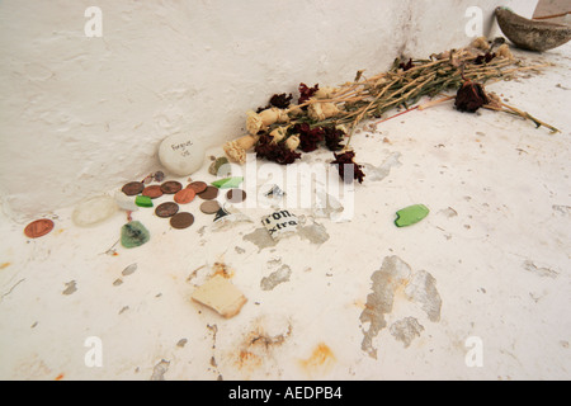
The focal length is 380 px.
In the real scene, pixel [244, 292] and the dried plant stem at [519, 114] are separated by 355 mm, point to point.
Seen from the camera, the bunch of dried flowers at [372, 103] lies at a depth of 387 mm.
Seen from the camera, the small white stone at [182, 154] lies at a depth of 303 mm.
